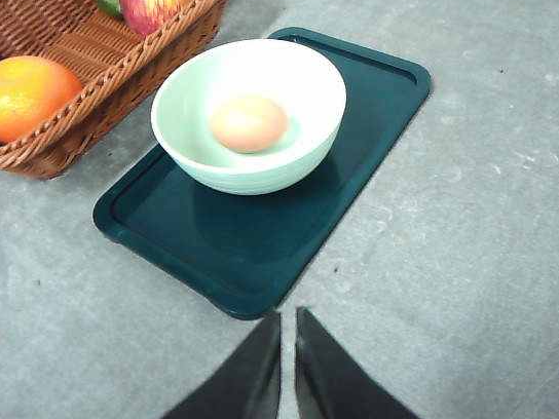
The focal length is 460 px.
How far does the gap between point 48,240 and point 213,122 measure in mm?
149

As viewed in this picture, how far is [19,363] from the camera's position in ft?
0.97

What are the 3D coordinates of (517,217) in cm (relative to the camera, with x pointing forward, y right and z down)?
(31.8, 16.4, 0.5)

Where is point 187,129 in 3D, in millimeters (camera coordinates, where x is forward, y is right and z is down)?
(351, -69, -60)

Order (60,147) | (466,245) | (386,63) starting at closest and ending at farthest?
(466,245), (60,147), (386,63)

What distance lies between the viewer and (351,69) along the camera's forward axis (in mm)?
420

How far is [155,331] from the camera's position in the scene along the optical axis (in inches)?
11.74

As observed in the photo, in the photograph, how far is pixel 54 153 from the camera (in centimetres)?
35.6

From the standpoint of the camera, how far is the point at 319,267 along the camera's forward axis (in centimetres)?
31.2

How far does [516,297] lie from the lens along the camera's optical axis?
0.29 metres

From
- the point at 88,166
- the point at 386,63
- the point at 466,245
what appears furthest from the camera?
the point at 386,63

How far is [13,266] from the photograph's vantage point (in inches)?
13.30

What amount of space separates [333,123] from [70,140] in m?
0.21

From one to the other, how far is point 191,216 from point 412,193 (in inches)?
6.42

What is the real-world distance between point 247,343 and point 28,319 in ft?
0.87

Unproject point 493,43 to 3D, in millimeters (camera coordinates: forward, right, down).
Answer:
(424, 196, -152)

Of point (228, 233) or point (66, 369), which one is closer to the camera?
point (66, 369)

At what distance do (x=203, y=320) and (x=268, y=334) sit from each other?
20.1 centimetres

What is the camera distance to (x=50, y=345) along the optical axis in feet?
0.98

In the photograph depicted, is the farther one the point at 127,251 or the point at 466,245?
the point at 127,251

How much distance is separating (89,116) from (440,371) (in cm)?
31.1

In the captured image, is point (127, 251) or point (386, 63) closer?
point (127, 251)

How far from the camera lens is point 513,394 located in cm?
25.5
